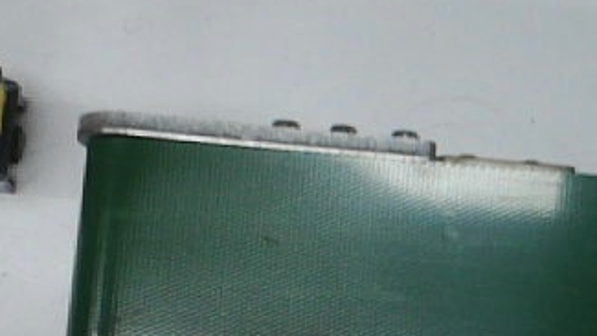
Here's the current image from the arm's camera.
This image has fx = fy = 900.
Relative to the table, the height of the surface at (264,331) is 68 mm.
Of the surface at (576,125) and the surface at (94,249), the surface at (94,249) is higher.
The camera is 266 mm above the table.
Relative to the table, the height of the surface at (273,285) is 68 mm.
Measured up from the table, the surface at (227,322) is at 68 mm.
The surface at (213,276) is 68 mm above the table.
